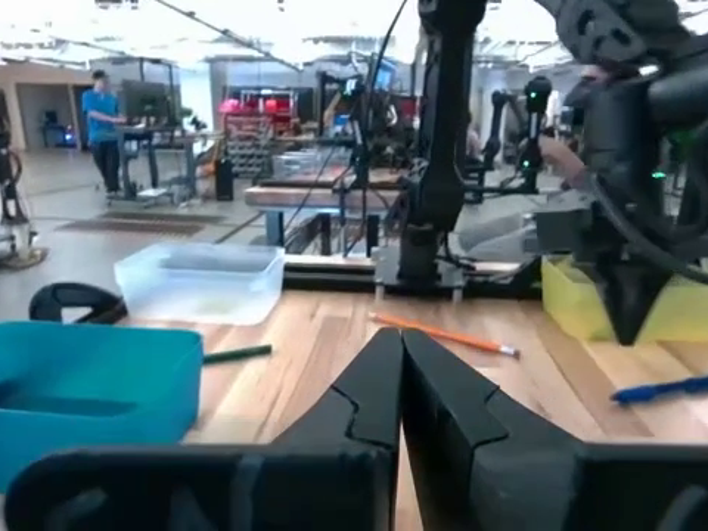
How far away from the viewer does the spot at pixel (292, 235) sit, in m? 1.967
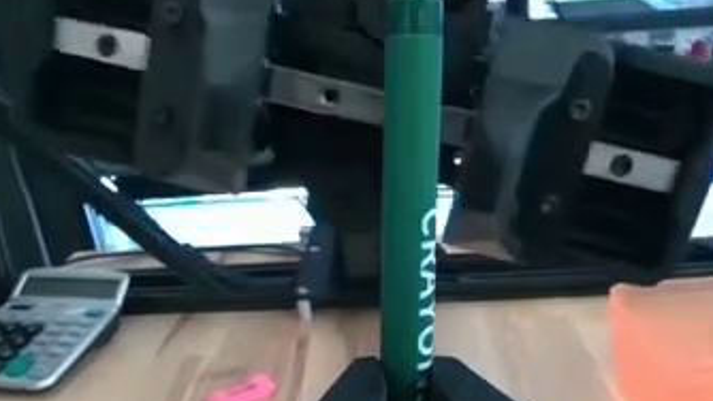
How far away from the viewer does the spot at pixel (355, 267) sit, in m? 0.642
